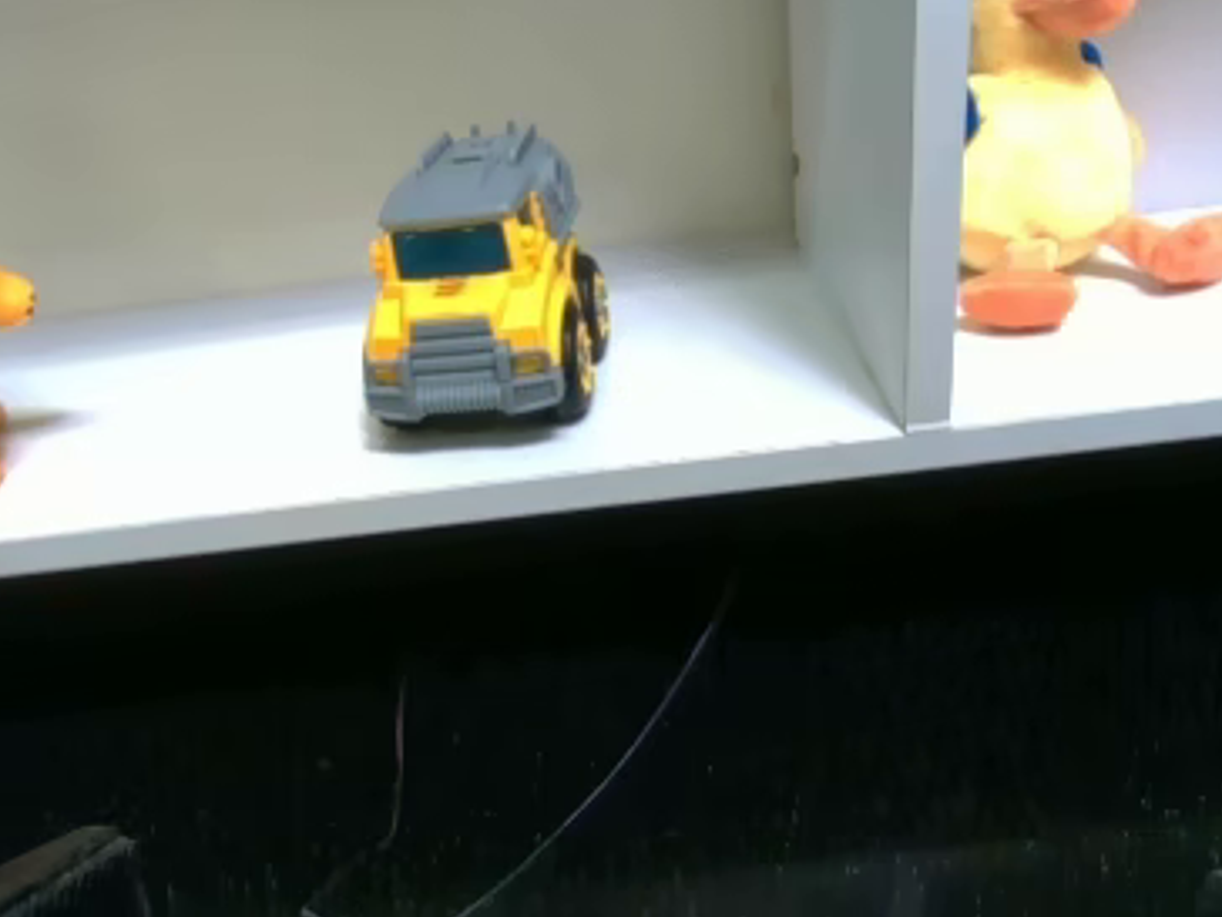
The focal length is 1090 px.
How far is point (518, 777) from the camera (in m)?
0.337
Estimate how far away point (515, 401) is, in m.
0.307
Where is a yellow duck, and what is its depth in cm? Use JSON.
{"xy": [1059, 146], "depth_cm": 33.1}
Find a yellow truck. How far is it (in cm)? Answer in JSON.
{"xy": [485, 344], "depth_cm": 30.2}
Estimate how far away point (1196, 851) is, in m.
0.281
